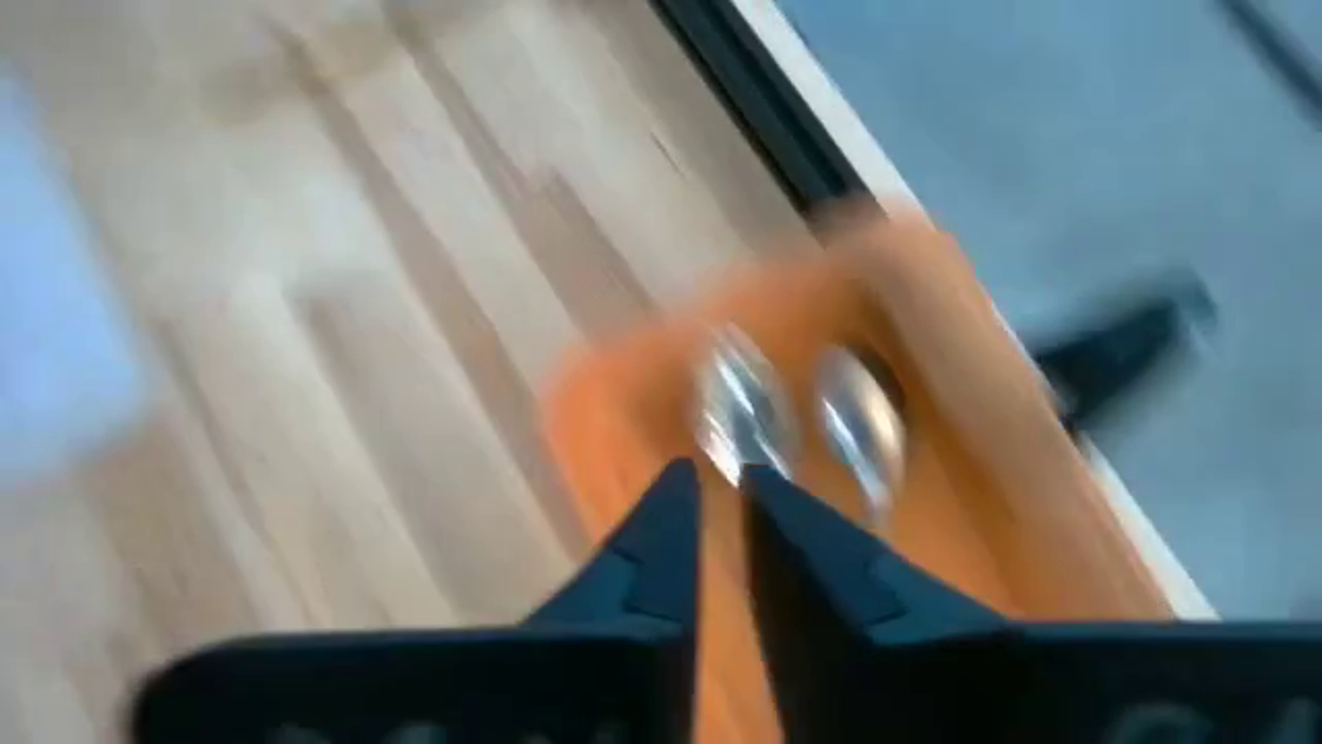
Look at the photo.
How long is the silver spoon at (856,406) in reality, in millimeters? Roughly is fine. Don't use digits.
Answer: Fifty-two millimetres
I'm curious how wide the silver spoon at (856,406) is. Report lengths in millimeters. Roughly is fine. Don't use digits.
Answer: Twenty-five millimetres
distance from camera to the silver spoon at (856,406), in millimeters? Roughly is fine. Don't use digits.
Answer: Two hundred twenty-nine millimetres
